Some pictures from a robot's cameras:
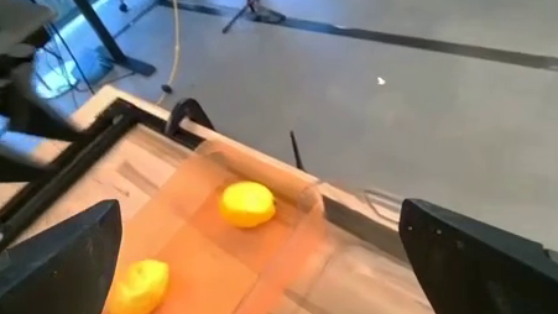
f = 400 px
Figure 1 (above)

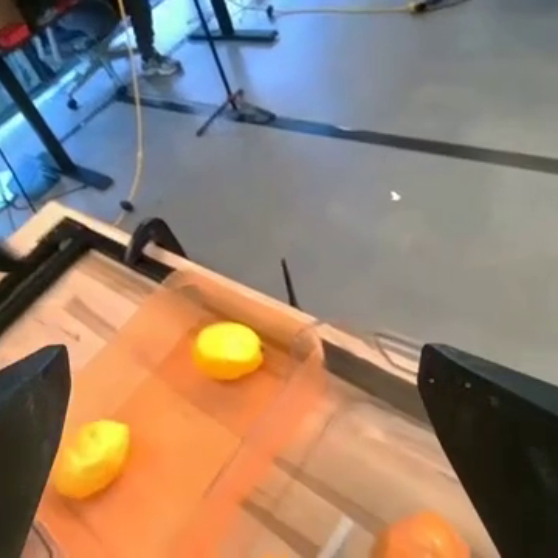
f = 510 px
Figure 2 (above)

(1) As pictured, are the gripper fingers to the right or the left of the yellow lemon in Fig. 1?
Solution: Right.
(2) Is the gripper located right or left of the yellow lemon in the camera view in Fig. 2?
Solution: Right.
